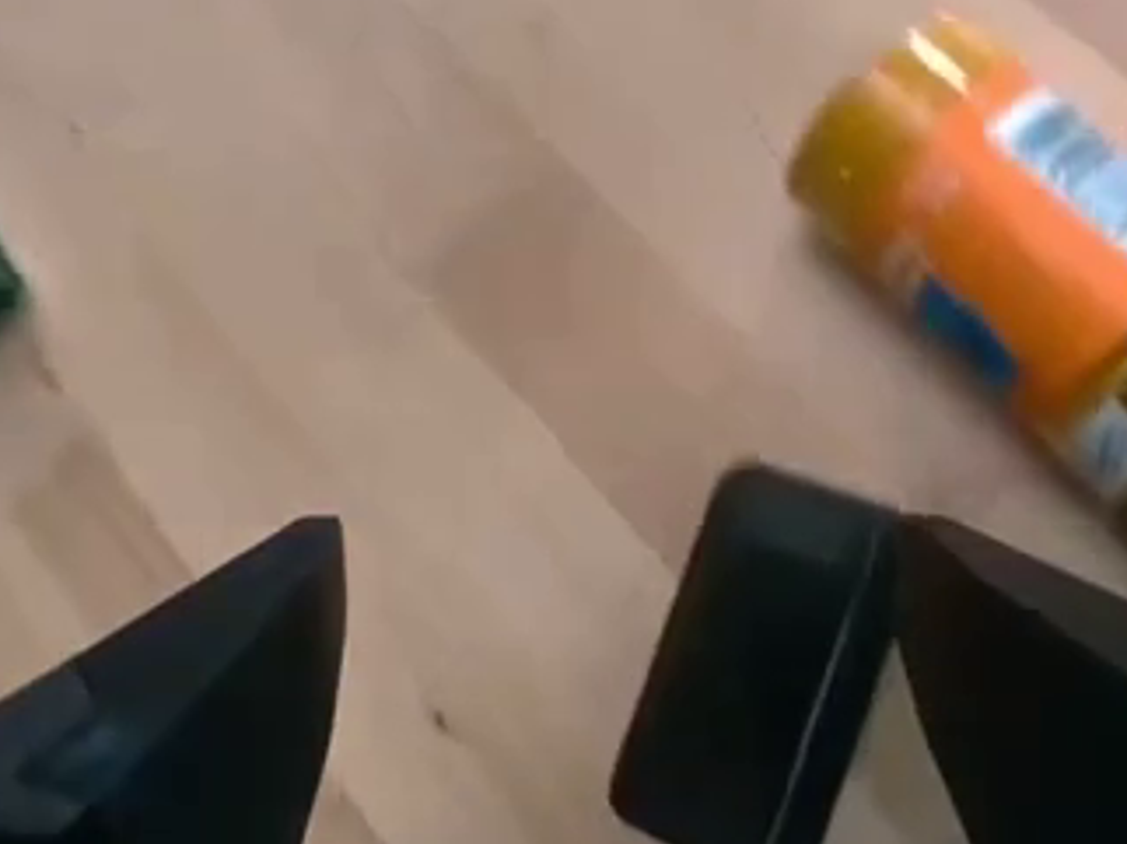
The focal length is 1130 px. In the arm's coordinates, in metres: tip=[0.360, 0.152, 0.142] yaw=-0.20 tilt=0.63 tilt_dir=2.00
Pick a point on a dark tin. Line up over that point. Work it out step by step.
Dark tin: at (754, 667)
Where the gripper would land: (784, 539)
Error right in the picture ≈ -0.004 m
Error up in the picture ≈ -0.019 m
Picture right, in the arm's axes = (cos(yaw), sin(yaw)) = (cos(-0.20), sin(-0.20)) = (0.980, -0.199)
Picture up, in the arm's axes = (-sin(yaw), cos(yaw)) = (0.199, 0.980)
Move = error right × picture right + error up × picture up = -0.004 × (0.980, -0.199) + (-0.019) × (0.199, 0.980) = (-0.008, -0.018) m
Goal = tip + move = (0.360, 0.152) + (-0.008, -0.018) = (0.352, 0.134) m
Length of the move = √((-0.008)² + (-0.018)²) = 0.01970 m
Lined up already (within 0.02 m)? 0.01970 < 0.02, so yes
